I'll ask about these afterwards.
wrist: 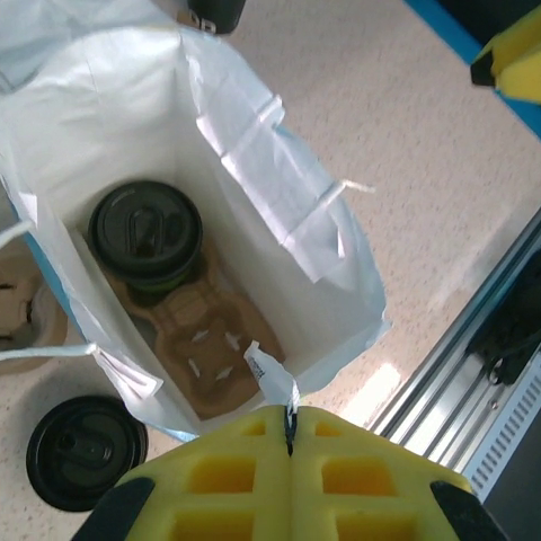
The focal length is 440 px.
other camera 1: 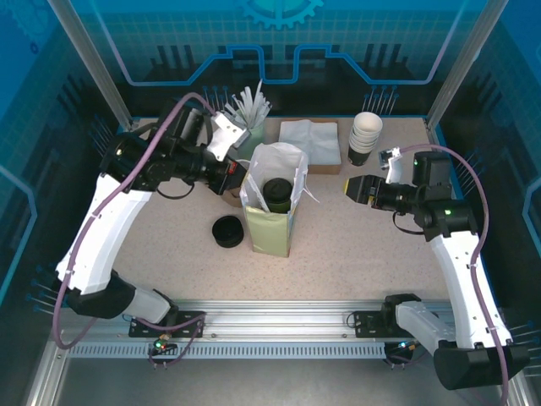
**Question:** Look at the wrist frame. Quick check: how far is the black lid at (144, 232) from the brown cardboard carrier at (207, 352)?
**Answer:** 147 mm

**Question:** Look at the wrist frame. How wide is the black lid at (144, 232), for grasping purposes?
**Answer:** 90 mm

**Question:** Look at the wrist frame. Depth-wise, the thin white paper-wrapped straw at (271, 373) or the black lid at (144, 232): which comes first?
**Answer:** the thin white paper-wrapped straw

